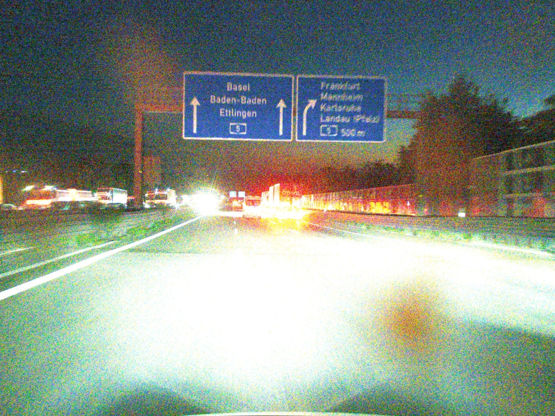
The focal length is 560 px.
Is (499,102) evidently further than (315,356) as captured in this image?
Yes

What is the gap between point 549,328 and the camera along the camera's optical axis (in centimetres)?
707

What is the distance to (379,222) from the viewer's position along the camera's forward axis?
43965 mm

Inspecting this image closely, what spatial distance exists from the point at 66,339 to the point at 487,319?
17.5 ft

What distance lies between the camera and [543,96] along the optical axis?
102ft

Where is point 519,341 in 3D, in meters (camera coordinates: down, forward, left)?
(1.43, 6.40, -2.73)

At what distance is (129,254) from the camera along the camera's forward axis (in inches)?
643

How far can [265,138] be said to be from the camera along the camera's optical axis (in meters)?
35.9

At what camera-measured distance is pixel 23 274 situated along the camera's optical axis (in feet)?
38.0

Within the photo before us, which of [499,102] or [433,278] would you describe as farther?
[499,102]

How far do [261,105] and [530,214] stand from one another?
58.8ft

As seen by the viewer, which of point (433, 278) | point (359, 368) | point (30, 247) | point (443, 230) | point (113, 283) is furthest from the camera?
point (443, 230)

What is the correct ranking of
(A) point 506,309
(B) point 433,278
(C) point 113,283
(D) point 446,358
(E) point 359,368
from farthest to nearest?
(B) point 433,278 → (C) point 113,283 → (A) point 506,309 → (D) point 446,358 → (E) point 359,368

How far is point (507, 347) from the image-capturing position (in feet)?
19.7

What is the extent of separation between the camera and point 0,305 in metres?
8.08

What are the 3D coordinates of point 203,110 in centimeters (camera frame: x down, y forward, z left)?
(-594, 3558, 476)

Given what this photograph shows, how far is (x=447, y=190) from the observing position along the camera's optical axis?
35872 mm

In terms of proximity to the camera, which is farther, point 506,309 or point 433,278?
point 433,278

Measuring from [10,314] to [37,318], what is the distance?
0.49 m

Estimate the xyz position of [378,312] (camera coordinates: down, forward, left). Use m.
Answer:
(1.41, 8.01, -1.44)

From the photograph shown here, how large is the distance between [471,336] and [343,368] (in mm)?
2141

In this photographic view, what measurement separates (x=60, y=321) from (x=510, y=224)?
20.6 metres

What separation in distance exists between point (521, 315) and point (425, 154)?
3781 centimetres
